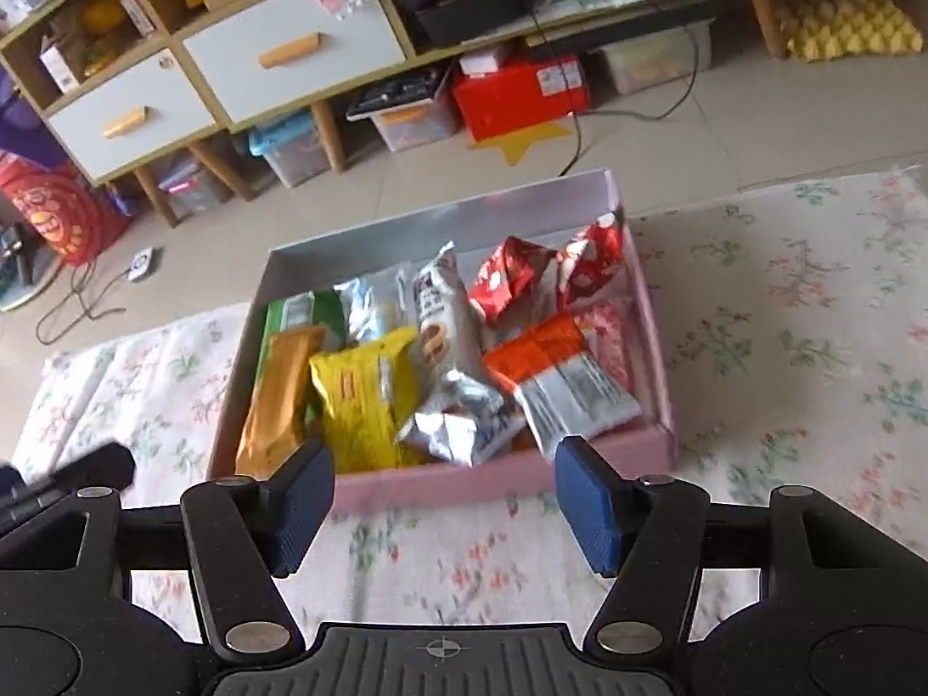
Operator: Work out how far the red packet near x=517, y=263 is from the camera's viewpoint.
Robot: 13.3 in
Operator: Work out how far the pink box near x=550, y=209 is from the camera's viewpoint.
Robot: 15.7 in
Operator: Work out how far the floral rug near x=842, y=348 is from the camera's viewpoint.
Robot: 11.2 in
